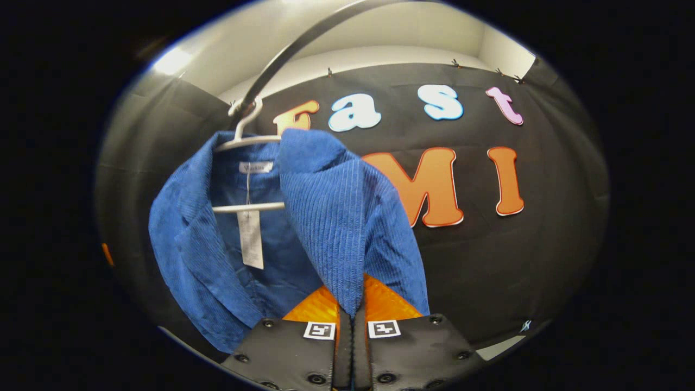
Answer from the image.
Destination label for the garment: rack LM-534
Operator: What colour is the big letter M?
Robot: The big letter M is orange.
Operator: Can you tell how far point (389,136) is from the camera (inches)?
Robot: roughly 23.4 inches
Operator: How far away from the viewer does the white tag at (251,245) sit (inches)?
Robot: roughly 8.0 inches
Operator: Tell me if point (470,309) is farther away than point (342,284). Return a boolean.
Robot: true
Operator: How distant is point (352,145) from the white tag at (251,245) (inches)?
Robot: roughly 21.5 inches
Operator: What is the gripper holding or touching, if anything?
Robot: The gripper is touching the edge of the jacket's lapel.
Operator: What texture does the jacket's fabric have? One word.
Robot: Ribbed
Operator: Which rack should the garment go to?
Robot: Rack LM-534
